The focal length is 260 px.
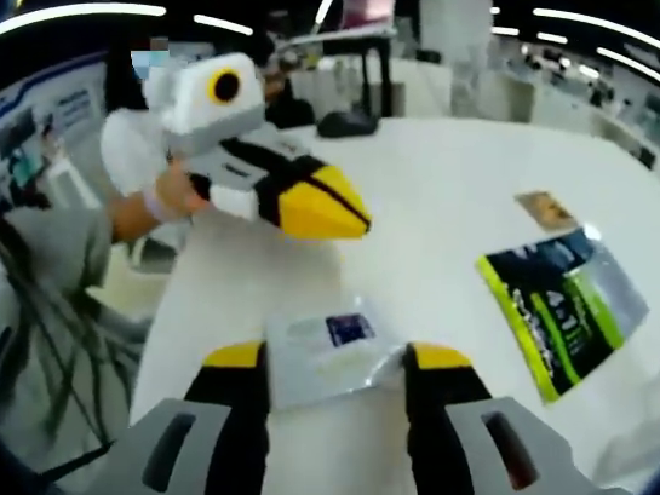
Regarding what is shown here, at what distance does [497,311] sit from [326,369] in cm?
11.2

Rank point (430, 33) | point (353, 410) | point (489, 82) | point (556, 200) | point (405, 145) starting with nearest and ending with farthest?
point (353, 410)
point (556, 200)
point (405, 145)
point (489, 82)
point (430, 33)

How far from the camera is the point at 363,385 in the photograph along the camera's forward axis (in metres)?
0.115

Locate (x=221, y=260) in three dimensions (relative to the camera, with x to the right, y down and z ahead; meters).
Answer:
(-0.090, 0.012, 0.201)

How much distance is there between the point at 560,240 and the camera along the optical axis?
164 mm

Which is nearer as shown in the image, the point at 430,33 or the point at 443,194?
the point at 443,194

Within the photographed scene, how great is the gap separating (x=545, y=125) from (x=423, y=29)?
264.9cm

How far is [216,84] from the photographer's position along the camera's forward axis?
0.461 ft

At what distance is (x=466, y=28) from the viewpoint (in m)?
2.383

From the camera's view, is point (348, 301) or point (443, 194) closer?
point (348, 301)

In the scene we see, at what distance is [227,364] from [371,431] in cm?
7.6

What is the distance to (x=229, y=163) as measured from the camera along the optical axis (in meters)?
0.161

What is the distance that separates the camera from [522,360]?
0.110 m

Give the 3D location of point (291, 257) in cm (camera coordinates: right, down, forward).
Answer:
(-3.0, 0.7, 19.6)

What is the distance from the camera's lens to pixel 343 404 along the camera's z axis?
0.114 m

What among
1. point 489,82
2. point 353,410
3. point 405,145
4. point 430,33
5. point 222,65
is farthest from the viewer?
point 430,33

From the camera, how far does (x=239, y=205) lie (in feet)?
0.500

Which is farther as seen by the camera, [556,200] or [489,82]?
[489,82]

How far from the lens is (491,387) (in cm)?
10.4

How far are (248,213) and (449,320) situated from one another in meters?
0.140

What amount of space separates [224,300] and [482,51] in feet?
14.619

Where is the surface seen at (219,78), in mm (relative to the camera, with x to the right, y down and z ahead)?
(-79, -117, 140)

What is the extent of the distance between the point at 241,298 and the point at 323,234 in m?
0.077
